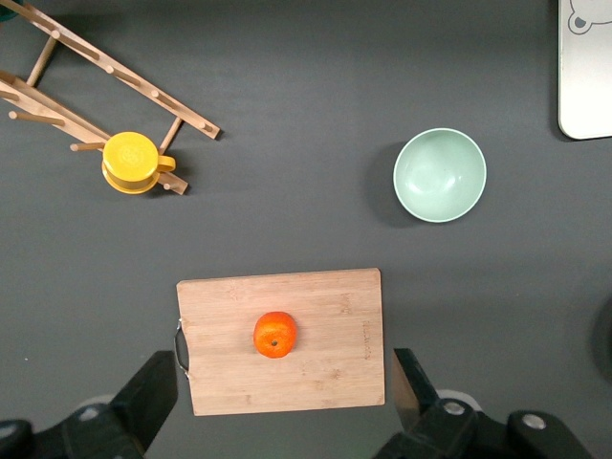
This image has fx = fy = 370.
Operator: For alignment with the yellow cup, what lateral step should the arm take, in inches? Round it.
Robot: 9 in left
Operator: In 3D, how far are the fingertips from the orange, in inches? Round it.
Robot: 16 in
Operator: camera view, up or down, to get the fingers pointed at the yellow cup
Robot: Up
